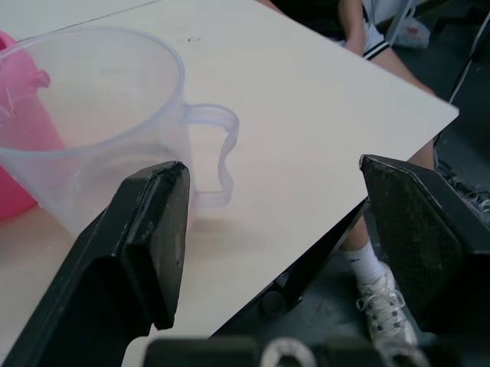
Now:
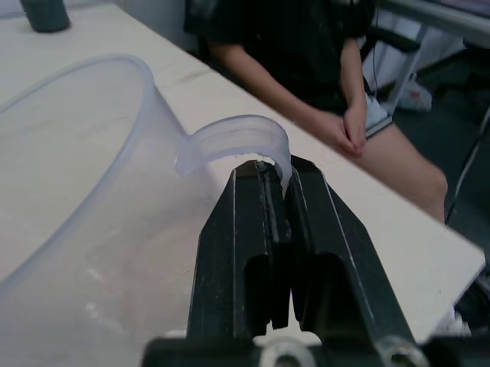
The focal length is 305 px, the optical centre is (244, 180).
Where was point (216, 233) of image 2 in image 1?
on the gripper
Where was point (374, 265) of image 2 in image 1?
on the gripper
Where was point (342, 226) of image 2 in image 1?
on the gripper
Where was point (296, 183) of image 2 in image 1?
on the gripper
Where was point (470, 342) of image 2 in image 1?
on the gripper
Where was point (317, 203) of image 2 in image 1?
on the gripper
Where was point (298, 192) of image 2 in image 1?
on the gripper
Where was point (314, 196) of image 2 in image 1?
on the gripper
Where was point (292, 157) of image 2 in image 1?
on the gripper
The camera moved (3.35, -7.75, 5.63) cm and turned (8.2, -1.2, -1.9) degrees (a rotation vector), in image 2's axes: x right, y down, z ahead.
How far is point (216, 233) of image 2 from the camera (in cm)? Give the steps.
Match in image 1: it moves with the camera, so can't triangulate
Estimated depth: about 6.3 cm
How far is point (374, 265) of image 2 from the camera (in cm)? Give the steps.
Match in image 1: it moves with the camera, so can't triangulate
Estimated depth: about 6.0 cm
